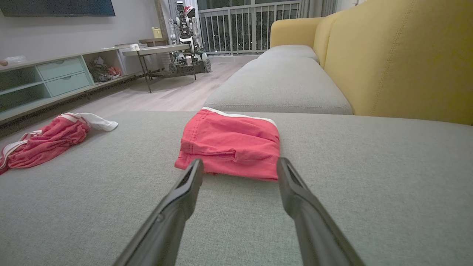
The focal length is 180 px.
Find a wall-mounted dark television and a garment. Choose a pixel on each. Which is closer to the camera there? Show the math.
Wall-mounted dark television: at (60, 11), depth ≈ 180.1 cm
Garment: at (232, 140), depth ≈ 27.0 cm
Comparison: 27.0 < 180.1
Closer: garment
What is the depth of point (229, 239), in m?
0.198
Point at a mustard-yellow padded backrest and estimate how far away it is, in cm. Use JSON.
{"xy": [398, 67], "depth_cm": 48.0}
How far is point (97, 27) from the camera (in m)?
2.271
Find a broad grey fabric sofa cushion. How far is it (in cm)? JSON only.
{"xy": [285, 85], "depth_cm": 73.1}
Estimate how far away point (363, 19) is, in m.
0.670
